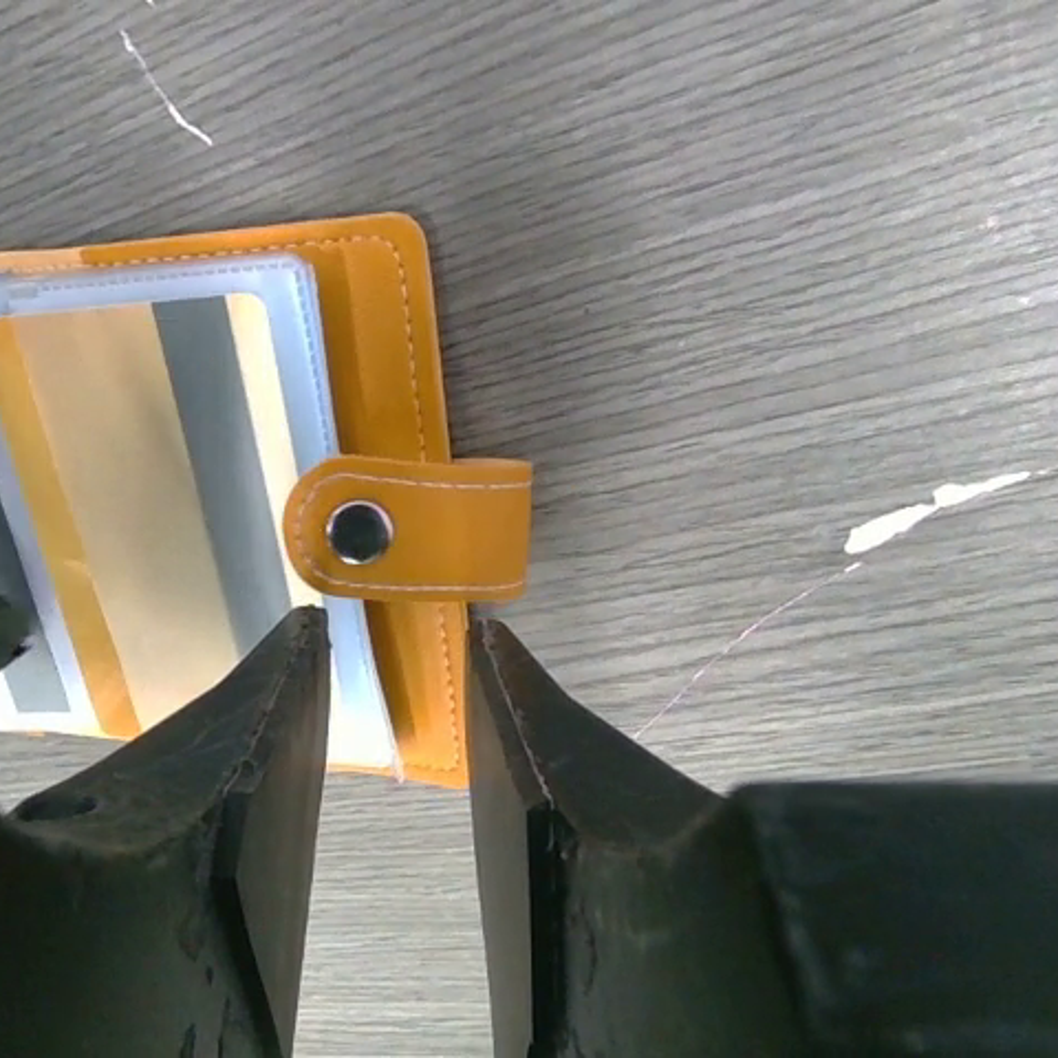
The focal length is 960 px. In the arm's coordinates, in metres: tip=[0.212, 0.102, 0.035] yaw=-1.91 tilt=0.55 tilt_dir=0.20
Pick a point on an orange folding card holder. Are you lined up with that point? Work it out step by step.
Orange folding card holder: pixel (450, 501)
Where the gripper would land: (439, 570)
Offset right in the picture ≈ 0.008 m
Offset up in the picture ≈ 0.024 m
Picture right, in the arm's axes = (cos(yaw), sin(yaw)) = (cos(-1.91), sin(-1.91)) = (-0.333, -0.943)
Picture up, in the arm's axes = (-sin(yaw), cos(yaw)) = (0.943, -0.333)
Move = offset right × picture right + offset up × picture up = 0.008 × (-0.333, -0.943) + 0.024 × (0.943, -0.333) = (0.020, -0.016) m
New position = tip + move = (0.212, 0.102) + (0.020, -0.016) = (0.232, 0.086) m
Distance to move = √(0.020² + (-0.016)²) = 0.026 m
Lined up (within 0.02 m)? 0.026 ≥ 0.02, so no
